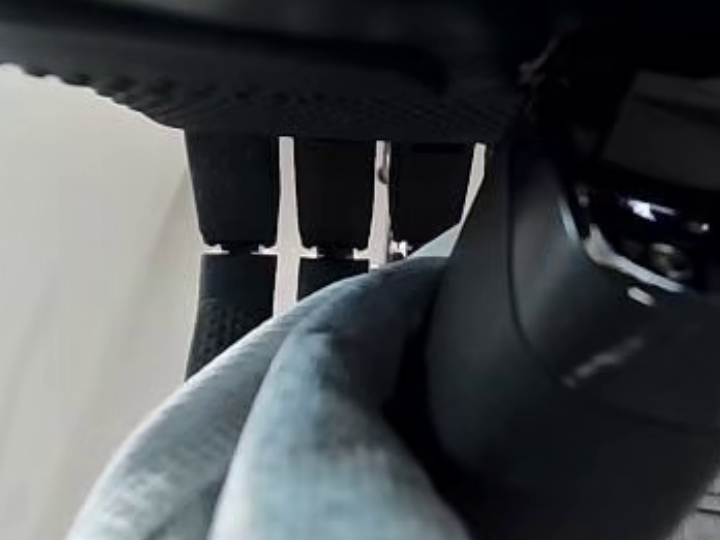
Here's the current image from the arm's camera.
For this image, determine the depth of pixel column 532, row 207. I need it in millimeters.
63 mm.
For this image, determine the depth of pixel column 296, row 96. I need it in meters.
0.075 m.
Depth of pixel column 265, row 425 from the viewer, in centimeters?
7.8 cm.
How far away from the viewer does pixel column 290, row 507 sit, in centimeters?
6.7 cm.
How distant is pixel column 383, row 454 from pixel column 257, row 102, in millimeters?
45 mm.
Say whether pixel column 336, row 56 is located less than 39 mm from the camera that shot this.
No.
